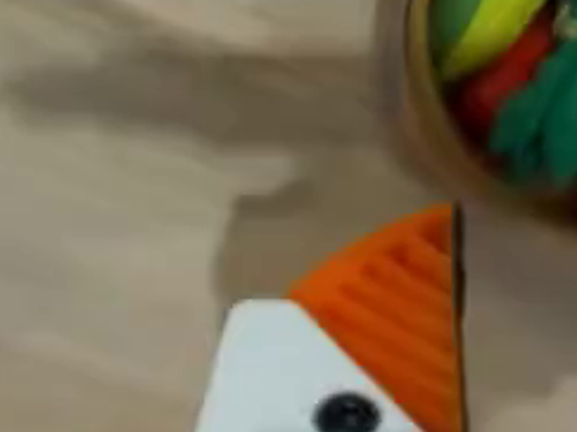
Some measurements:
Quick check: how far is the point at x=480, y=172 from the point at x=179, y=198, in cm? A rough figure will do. 13 cm
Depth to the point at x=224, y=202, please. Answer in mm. 348 mm
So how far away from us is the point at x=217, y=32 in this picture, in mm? 346 mm
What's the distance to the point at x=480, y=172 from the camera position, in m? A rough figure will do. 0.27 m
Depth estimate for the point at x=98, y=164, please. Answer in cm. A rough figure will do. 34 cm
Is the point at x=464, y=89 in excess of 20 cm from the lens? yes
